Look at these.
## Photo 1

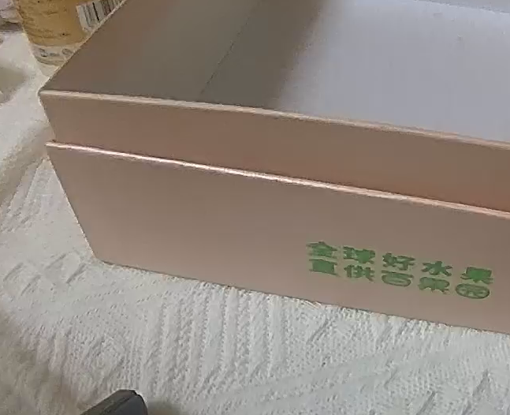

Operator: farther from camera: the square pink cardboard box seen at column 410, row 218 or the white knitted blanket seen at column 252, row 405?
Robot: The white knitted blanket
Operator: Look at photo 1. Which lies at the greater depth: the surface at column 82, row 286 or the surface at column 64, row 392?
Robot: The surface at column 82, row 286
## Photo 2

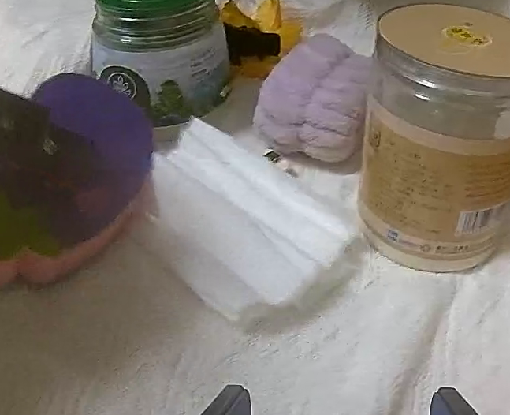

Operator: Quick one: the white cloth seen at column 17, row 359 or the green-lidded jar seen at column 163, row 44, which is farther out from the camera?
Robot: The green-lidded jar
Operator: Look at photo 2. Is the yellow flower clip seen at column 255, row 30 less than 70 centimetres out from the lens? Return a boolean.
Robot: True
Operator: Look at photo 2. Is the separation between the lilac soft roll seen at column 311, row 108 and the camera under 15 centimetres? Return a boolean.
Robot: False
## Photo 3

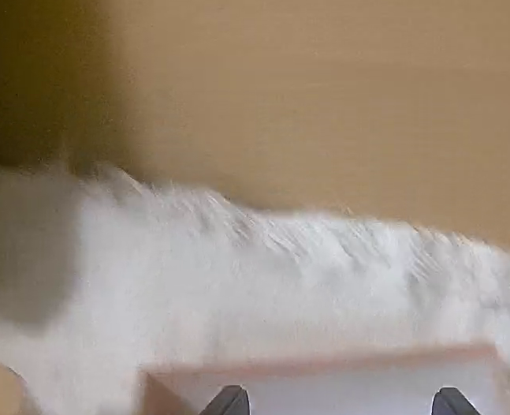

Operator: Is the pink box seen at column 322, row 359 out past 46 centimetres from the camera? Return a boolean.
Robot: False
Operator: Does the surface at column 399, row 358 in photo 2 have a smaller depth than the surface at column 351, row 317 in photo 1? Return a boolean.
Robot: False
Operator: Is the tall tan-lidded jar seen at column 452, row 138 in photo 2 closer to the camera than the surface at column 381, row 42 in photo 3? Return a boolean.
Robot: True
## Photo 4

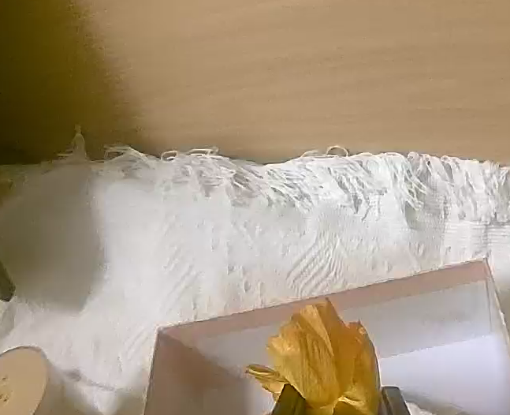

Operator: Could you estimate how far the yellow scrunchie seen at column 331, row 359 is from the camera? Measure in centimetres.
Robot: About 12.4 centimetres
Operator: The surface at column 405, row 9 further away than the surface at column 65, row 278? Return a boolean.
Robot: False
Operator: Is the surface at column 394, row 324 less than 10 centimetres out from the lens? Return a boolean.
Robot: False
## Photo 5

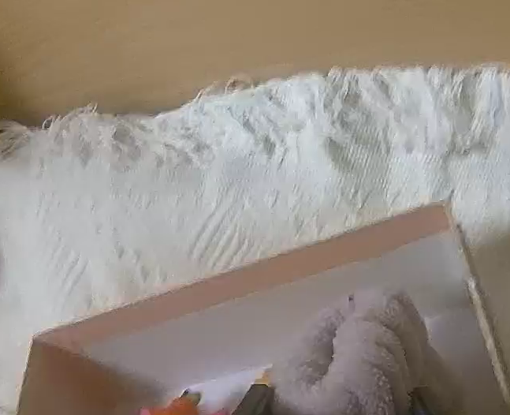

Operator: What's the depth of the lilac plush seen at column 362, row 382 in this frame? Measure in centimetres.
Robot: About 11.6 centimetres
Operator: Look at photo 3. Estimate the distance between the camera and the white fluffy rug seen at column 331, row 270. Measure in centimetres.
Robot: About 36.9 centimetres
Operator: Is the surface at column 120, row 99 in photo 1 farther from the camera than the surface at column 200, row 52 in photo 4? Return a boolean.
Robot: False
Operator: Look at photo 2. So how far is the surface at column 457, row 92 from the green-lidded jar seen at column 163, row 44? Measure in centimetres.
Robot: About 16.2 centimetres
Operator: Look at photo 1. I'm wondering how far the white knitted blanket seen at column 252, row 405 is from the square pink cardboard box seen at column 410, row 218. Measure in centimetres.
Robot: About 6.5 centimetres
